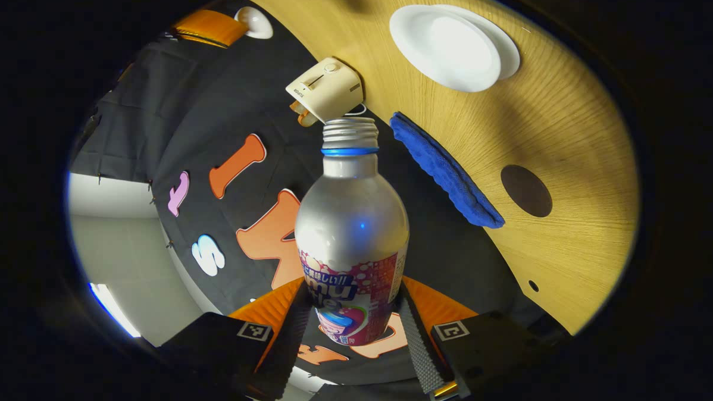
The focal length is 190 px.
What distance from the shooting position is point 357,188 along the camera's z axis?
8.6 centimetres

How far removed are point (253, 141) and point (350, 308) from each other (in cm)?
66.6

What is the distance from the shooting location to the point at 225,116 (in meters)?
0.496

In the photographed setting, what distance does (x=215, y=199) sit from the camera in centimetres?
66.9

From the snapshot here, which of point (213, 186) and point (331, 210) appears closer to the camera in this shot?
point (331, 210)

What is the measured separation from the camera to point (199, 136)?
51.3 centimetres

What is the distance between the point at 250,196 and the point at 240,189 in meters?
0.068

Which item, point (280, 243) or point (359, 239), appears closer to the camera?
point (359, 239)

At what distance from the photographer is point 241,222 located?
0.629 meters

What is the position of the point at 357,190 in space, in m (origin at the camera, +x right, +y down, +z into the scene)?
(0.001, -0.005, 0.086)

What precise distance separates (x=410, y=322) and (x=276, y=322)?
72 mm

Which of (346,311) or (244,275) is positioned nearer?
(346,311)

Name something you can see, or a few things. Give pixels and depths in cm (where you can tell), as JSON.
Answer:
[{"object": "wooden bench", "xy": [565, 120]}, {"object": "cream toaster", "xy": [327, 89], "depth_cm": 38.0}, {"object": "round dark coaster", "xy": [526, 190]}, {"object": "folded blue towel", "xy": [446, 165], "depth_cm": 36.8}, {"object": "teacup", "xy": [256, 23]}, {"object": "water bottle", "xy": [350, 233]}]

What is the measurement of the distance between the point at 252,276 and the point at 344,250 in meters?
0.731

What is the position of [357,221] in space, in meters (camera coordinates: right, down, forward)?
(0.001, 0.010, 0.080)

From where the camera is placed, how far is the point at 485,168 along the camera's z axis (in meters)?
0.276

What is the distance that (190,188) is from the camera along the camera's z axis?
0.624 meters

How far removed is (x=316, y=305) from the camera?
10.4 centimetres
